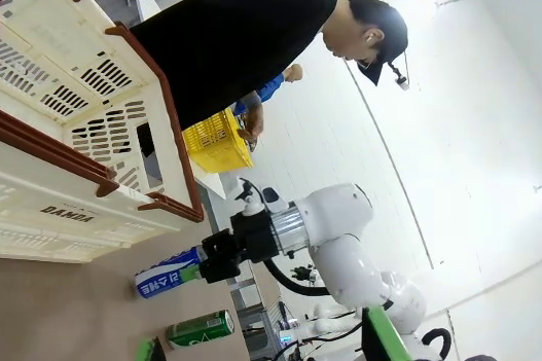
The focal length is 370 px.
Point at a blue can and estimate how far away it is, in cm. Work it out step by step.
Pixel: (180, 269)
Edges: (166, 261), (177, 285)
Span in pixels = sqrt((177 - 166)^2 + (285 - 261)^2) = 26 px
Real span ≈ 4.5 cm
Distance = focal length * real span / span in pixels = 370 * 4.5 / 26 = 64.0 cm
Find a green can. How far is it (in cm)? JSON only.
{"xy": [208, 327], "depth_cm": 68.9}
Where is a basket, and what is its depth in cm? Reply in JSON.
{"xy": [214, 146], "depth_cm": 155.9}
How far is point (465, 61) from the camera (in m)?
4.181
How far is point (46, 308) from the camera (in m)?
0.415
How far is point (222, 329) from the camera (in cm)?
69.4
